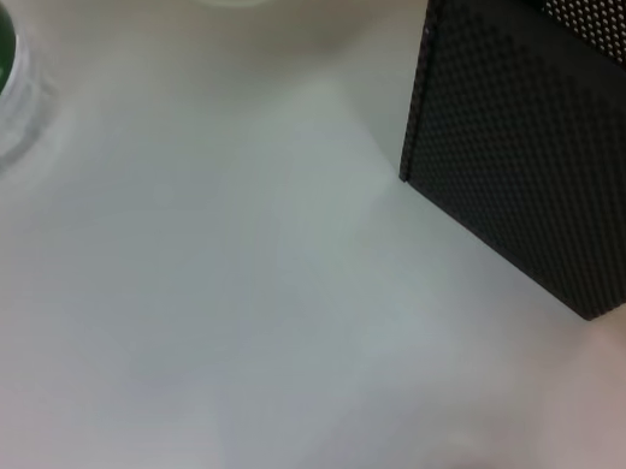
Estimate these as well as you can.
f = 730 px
Question: Along the viewing direction, how far away is pixel (399, 238)? (in centimetres) Reply in plain English.
Answer: The depth is 22.5 cm.

Question: what depth is pixel (58, 202) at
(in centimetres) Reply in plain English.
Answer: About 23.4 cm.

Question: Depth order question: does pixel (364, 435) come after pixel (188, 71) going away from the camera?
Answer: no

Question: Tell me the distance from the camera to pixel (414, 288). (in centimetres) Reply in plain English.
Answer: 22.0 cm or so.

Question: What's the range from the camera to pixel (124, 245)? (in centimetres) Reply in plain English.
Answer: Its depth is about 22.8 cm.

Question: Depth estimate for pixel (429, 285), please. (in centimetres) Reply in plain English.
Answer: Roughly 22.0 cm.

